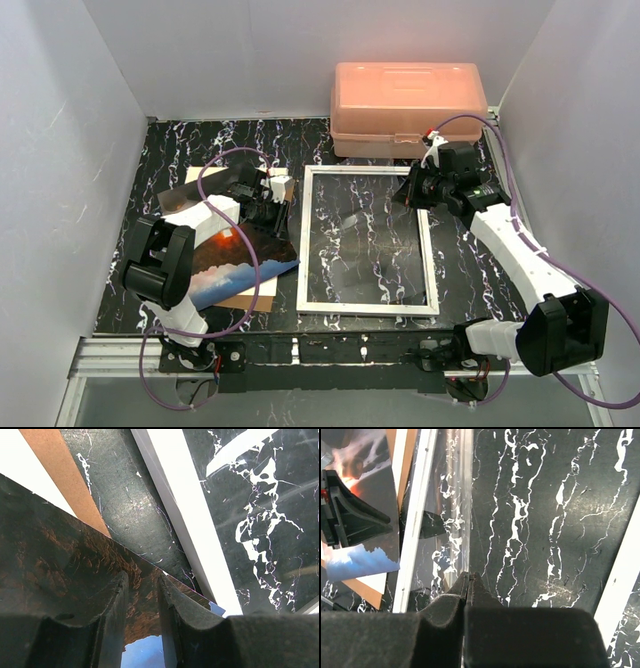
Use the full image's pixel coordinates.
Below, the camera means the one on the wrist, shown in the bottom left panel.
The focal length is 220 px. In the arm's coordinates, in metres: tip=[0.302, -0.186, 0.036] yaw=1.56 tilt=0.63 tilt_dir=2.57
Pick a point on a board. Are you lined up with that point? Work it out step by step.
Board: at (62, 473)
Spot straight below the gripper: (136, 570)
Offset right in the picture ≈ -0.044 m
Offset up in the picture ≈ 0.067 m
Picture right, in the arm's axes = (cos(yaw), sin(yaw)) = (cos(1.56), sin(1.56)) = (0.011, 1.000)
Picture up, in the arm's axes = (-sin(yaw), cos(yaw)) = (-1.000, 0.011)
Move = offset right × picture right + offset up × picture up = -0.044 × (0.011, 1.000) + 0.067 × (-1.000, 0.011) = (-0.067, -0.043) m
Goal = tip + move = (0.302, -0.186) + (-0.067, -0.043) = (0.235, -0.229) m
Distance to move = √((-0.067)² + (-0.043)²) = 0.080 m
Lined up (within 0.02 m)? 0.080 ≥ 0.02, so no
